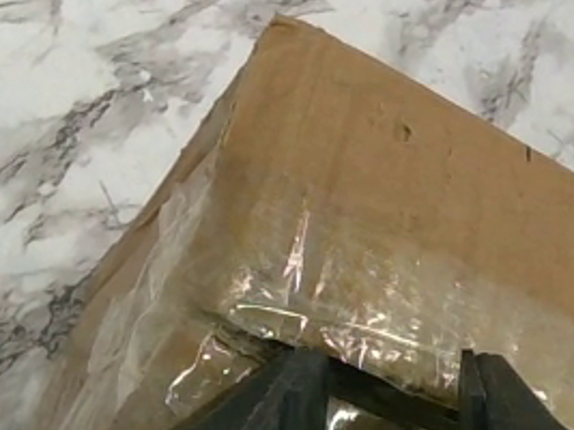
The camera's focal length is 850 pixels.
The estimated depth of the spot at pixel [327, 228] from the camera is 16cm.
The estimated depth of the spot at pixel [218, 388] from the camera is 14cm.
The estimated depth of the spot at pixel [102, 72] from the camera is 38cm.
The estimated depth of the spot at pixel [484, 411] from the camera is 11cm.
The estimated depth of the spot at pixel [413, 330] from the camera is 15cm.
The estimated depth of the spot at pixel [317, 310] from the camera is 15cm.
